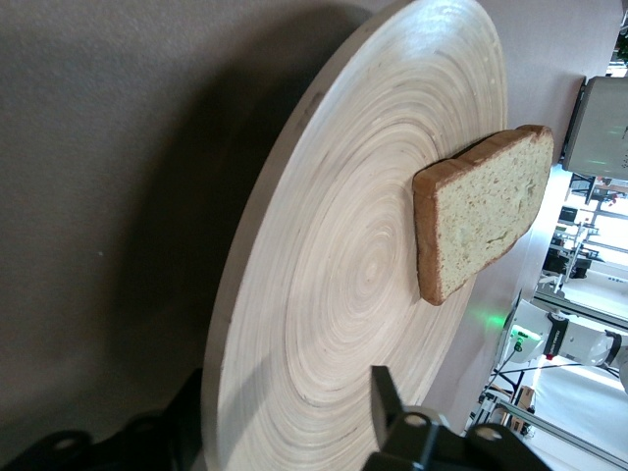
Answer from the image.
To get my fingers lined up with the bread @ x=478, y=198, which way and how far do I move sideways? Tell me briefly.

5.0in to the right to line up with the bread @ x=478, y=198.

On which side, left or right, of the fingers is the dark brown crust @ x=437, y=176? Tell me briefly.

Right for the dark brown crust @ x=437, y=176.

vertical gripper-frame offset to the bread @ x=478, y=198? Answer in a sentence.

Offset is 3.2in up.

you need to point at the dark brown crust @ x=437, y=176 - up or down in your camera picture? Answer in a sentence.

Shift up.

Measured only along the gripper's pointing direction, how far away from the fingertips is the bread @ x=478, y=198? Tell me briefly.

Roughly 4.6in.

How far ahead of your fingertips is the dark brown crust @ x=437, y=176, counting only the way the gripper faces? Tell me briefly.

3.7in from the fingertips.

